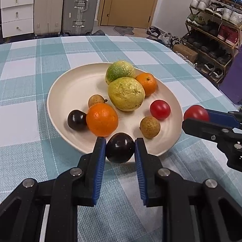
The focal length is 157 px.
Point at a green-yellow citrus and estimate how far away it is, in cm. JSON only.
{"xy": [120, 71], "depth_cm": 24.3}
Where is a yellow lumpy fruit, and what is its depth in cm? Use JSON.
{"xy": [126, 94], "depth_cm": 20.6}
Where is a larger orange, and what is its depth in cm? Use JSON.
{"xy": [102, 119], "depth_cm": 17.2}
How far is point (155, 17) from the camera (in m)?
2.345
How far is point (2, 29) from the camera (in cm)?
110.6
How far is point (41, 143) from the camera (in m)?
0.171
